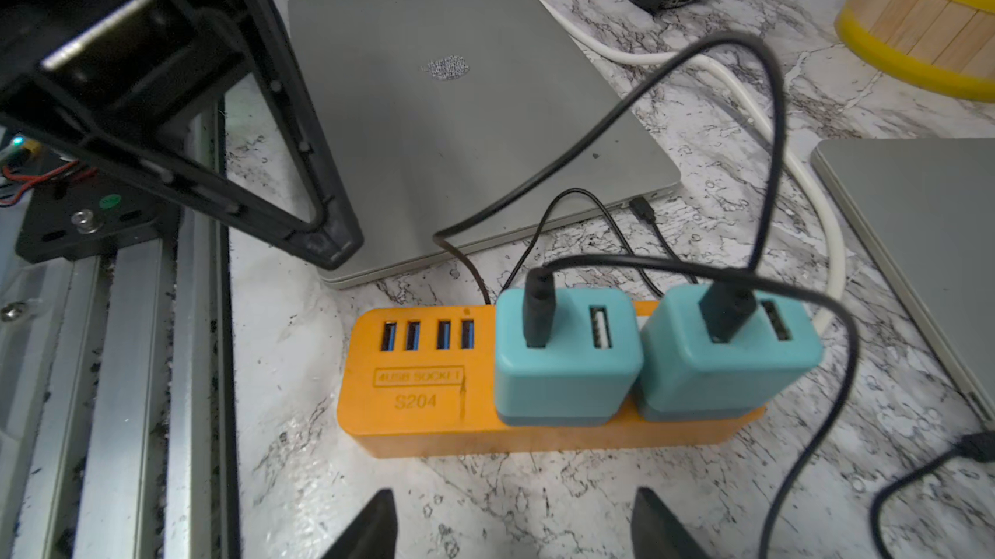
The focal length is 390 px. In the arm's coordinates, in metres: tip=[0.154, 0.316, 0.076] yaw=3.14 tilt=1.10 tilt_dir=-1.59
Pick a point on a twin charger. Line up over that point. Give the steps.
Twin charger: at (722, 347)
Going straight down, the gripper lands at: (514, 548)
Gap right in the picture ≈ 0.056 m
Gap up in the picture ≈ 0.038 m
Picture right, in the arm's axes = (cos(yaw), sin(yaw)) = (cos(3.14), sin(3.14)) = (-1.000, 0.002)
Picture up, in the arm's axes = (-sin(yaw), cos(yaw)) = (-0.002, -1.000)
Move = gap right × picture right + gap up × picture up = 0.056 × (-1.000, 0.002) + 0.038 × (-0.002, -1.000) = (-0.056, -0.038) m
Target = tip + move = (0.154, 0.316) + (-0.056, -0.038) = (0.098, 0.278) m
Distance to move = √((-0.056)² + (-0.038)²) = 0.068 m
Lined up to begin with (within 0.02 m)? 0.068 ≥ 0.02, so no
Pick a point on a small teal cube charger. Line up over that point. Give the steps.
Small teal cube charger: at (566, 383)
Going straight down, the gripper lands at: (514, 548)
Gap right in the picture ≈ 0.013 m
Gap up in the picture ≈ 0.031 m
Picture right, in the arm's axes = (cos(yaw), sin(yaw)) = (cos(3.14), sin(3.14)) = (-1.000, 0.002)
Picture up, in the arm's axes = (-sin(yaw), cos(yaw)) = (-0.002, -1.000)
Move = gap right × picture right + gap up × picture up = 0.013 × (-1.000, 0.002) + 0.031 × (-0.002, -1.000) = (-0.013, -0.031) m
Target = tip + move = (0.154, 0.316) + (-0.013, -0.031) = (0.141, 0.285) m
Distance to move = √((-0.013)² + (-0.031)²) = 0.034 m
Lined up to begin with (within 0.02 m)? 0.034 ≥ 0.02, so no
